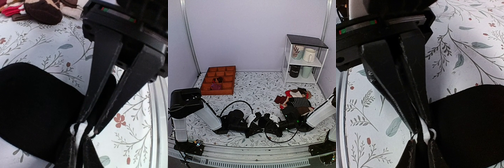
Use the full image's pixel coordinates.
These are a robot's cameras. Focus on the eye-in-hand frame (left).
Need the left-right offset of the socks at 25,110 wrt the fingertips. 4.7 cm to the left
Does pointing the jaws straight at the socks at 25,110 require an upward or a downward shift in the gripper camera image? up
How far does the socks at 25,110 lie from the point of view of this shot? 9.8 cm
